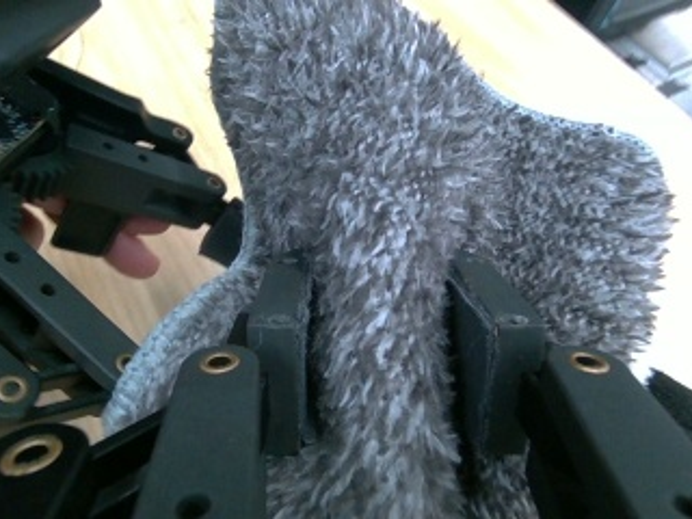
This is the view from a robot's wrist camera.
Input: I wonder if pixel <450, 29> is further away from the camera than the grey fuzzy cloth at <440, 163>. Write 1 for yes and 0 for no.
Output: 1
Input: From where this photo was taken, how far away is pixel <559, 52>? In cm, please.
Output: Looks like 35.0 centimetres.
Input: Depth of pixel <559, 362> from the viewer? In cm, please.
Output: Around 7.0 centimetres.
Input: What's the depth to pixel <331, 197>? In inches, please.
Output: Pixel <331, 197> sits about 3.6 inches away.
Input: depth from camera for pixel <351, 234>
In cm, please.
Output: Roughly 8.8 centimetres from the viewpoint.
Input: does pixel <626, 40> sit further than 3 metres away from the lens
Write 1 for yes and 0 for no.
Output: 0
